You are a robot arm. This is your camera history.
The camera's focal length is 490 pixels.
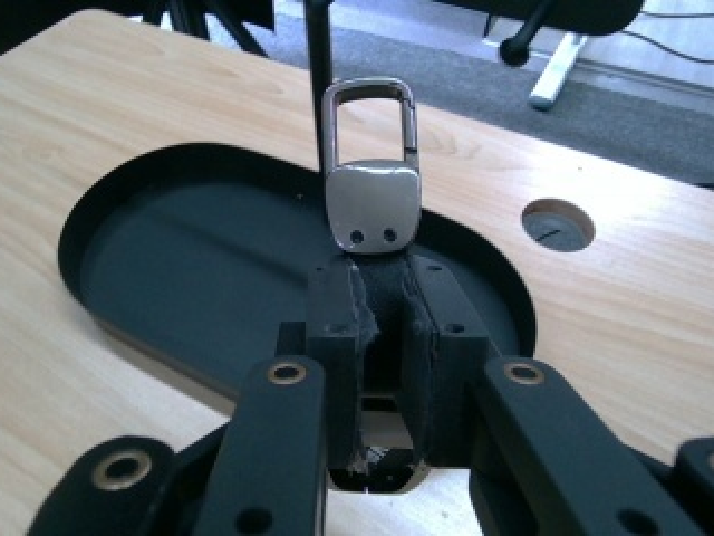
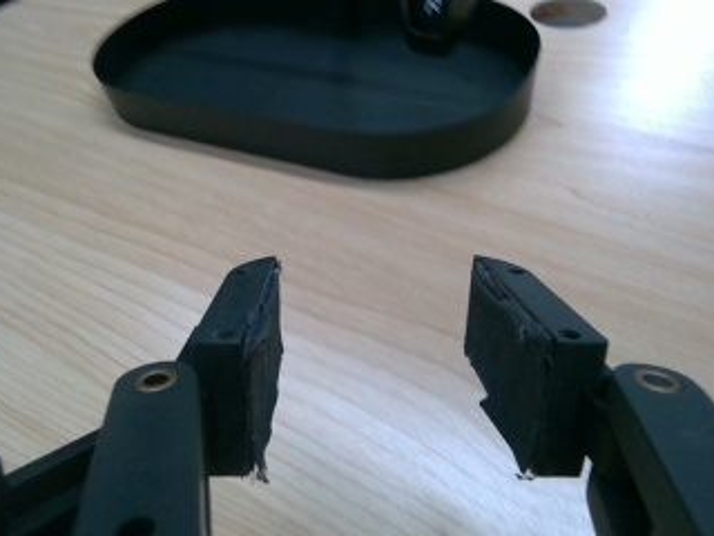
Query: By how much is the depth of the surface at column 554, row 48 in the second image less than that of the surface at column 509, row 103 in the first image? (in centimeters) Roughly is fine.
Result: 115 centimetres
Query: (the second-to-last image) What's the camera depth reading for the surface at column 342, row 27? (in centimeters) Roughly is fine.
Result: Approx. 173 centimetres
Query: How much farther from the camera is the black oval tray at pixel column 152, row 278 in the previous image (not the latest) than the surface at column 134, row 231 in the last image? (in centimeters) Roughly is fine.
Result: 6 centimetres
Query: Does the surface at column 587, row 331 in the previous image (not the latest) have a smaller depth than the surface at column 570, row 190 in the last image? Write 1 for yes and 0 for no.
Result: 0
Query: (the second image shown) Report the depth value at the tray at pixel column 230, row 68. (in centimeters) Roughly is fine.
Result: Approx. 34 centimetres
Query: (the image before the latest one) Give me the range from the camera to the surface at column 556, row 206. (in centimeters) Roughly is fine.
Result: Approx. 36 centimetres
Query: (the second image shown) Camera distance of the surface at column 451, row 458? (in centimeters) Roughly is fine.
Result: Approx. 16 centimetres
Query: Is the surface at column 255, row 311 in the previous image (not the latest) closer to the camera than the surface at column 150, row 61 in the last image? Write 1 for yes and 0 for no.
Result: 1
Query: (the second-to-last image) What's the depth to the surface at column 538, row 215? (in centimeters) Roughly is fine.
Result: Approx. 36 centimetres
